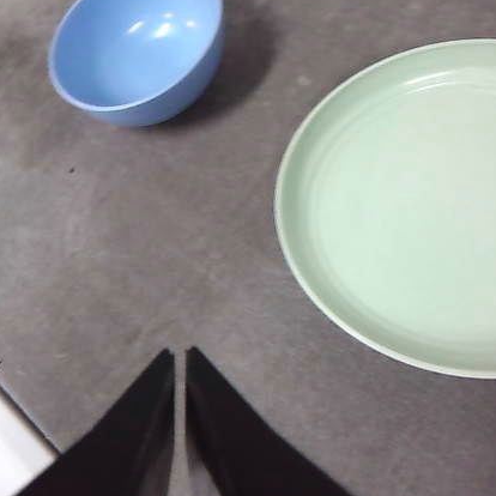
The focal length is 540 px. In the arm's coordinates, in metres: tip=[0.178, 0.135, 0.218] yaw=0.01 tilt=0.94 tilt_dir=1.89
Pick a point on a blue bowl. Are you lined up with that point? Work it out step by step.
Blue bowl: at (137, 47)
Where the gripper would land if lowered vertically: (321, 465)
Gap right in the picture ≈ -0.107 m
Gap up in the picture ≈ 0.327 m
Picture right, in the arm's axes = (cos(yaw), sin(yaw)) = (cos(0.01), sin(0.01)) = (1.000, 0.010)
Picture up, in the arm's axes = (-sin(yaw), cos(yaw)) = (-0.010, 1.000)
Move = gap right × picture right + gap up × picture up = -0.107 × (1.000, 0.010) + 0.327 × (-0.010, 1.000) = (-0.110, 0.326) m
New position = tip + move = (0.178, 0.135) + (-0.110, 0.326) = (0.068, 0.461) m
Distance to move = √((-0.110)² + 0.326²) = 0.344 m
Lined up (within 0.02 m)? 0.344 ≥ 0.02, so no
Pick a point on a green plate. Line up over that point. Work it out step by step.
Green plate: at (413, 197)
Where the gripper would land if lowered vertically: (321, 465)
Gap right in the picture ≈ 0.073 m
Gap up in the picture ≈ 0.145 m
Picture right, in the arm's axes = (cos(yaw), sin(yaw)) = (cos(0.01), sin(0.01)) = (1.000, 0.010)
Picture up, in the arm's axes = (-sin(yaw), cos(yaw)) = (-0.010, 1.000)
Move = gap right × picture right + gap up × picture up = 0.073 × (1.000, 0.010) + 0.145 × (-0.010, 1.000) = (0.072, 0.146) m
New position = tip + move = (0.178, 0.135) + (0.072, 0.146) = (0.250, 0.281) m
Distance to move = √(0.072² + 0.146²) = 0.163 m
Lined up to begin with (within 0.02 m)? 0.163 ≥ 0.02, so no
